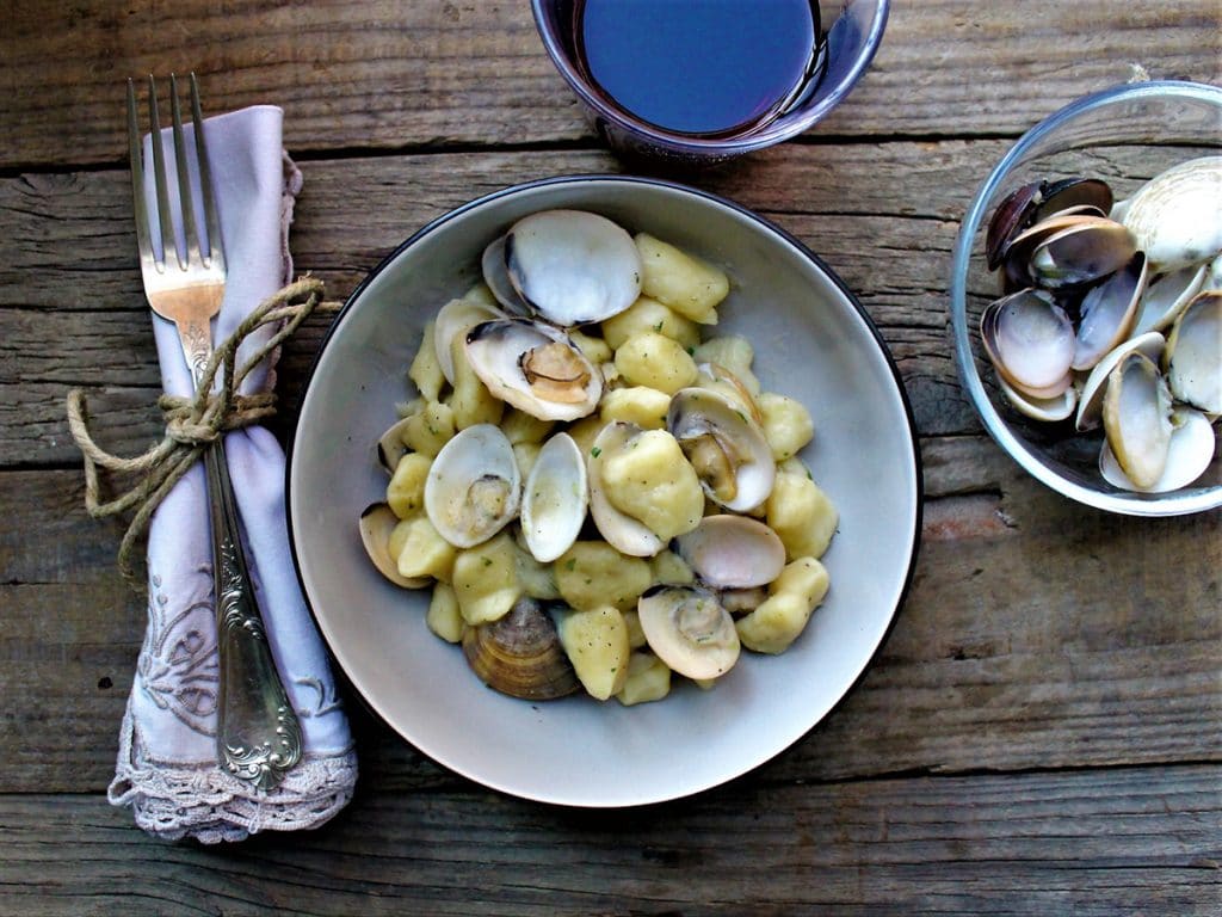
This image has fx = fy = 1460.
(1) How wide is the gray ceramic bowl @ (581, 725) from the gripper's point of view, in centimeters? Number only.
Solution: 18.0
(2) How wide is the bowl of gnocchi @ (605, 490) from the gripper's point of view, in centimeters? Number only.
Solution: 18.0
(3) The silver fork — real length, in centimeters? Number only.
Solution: 20.6
